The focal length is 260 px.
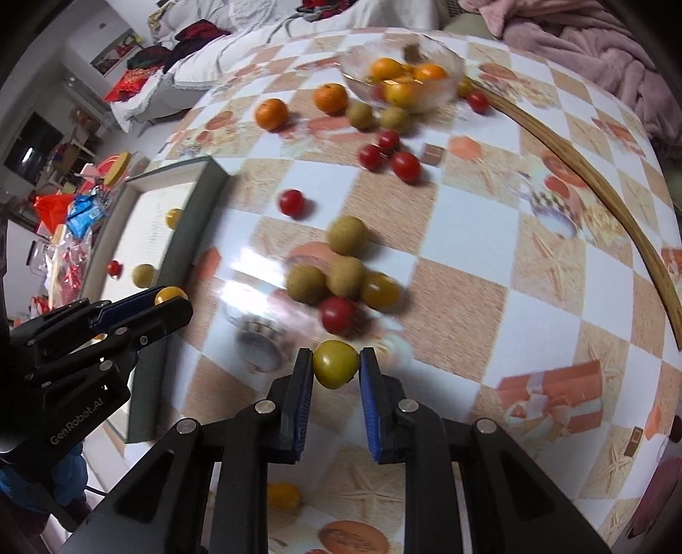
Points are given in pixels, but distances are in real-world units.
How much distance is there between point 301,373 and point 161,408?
7.69 inches

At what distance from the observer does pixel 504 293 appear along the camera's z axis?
143 mm

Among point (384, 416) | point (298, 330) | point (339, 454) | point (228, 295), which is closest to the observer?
point (384, 416)

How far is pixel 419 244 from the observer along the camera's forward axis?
0.552ft

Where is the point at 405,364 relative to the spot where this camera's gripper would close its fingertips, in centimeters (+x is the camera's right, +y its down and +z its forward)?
(4.1, 0.8, 2.1)

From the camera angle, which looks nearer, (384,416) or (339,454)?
(384,416)

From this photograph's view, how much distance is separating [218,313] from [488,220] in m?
0.219

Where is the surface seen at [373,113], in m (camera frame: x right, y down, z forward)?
(0.035, -0.161, 0.196)

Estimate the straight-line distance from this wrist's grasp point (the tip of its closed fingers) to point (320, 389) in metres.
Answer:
0.042

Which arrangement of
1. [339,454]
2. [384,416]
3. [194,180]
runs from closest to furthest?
[384,416] → [339,454] → [194,180]

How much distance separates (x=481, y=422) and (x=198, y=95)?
1722 millimetres

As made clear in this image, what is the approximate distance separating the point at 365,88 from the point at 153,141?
2.439m

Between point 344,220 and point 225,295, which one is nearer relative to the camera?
point 344,220

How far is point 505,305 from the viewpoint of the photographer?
0.464 feet

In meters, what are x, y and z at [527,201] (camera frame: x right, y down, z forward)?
(0.148, -0.069, 0.152)

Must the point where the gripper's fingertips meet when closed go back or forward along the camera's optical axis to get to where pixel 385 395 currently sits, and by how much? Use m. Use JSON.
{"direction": "back", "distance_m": 0.046}

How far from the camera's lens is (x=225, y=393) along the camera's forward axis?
7.00 inches

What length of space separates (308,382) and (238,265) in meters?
0.140

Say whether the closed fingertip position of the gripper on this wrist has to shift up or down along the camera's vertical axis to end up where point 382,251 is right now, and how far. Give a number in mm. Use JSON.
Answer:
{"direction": "up", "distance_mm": 63}

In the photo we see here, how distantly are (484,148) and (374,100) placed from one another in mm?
107

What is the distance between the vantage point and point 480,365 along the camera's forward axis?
0.449ft

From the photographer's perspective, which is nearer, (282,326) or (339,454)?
(339,454)

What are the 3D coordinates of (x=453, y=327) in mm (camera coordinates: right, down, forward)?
(73, 22, 148)

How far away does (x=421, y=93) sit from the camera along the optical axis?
16.5cm

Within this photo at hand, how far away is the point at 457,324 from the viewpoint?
148mm

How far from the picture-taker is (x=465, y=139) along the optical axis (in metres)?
0.180

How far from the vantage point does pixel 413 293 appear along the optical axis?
0.161 metres
